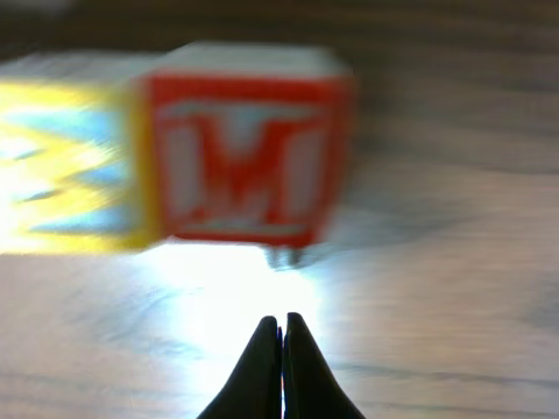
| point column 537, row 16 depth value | 7.7 centimeters |
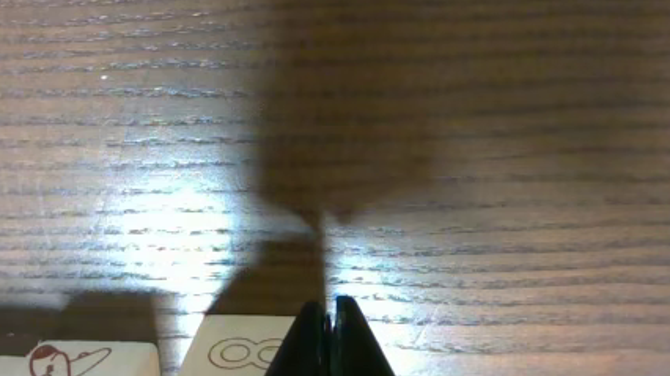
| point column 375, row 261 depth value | 12.0 centimeters |
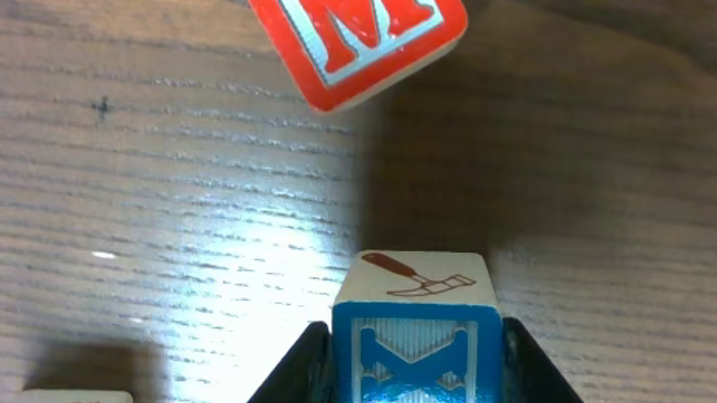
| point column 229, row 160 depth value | 12.0 centimeters |
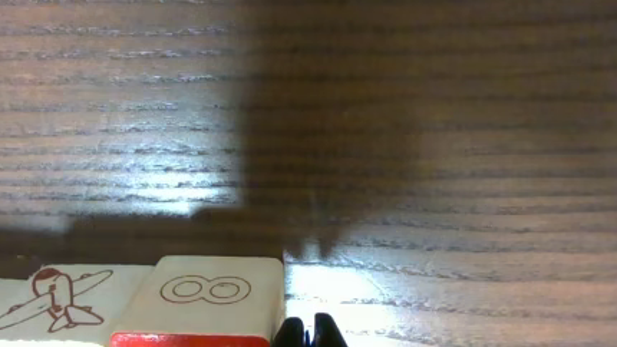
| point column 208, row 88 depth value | 10.0 centimeters |
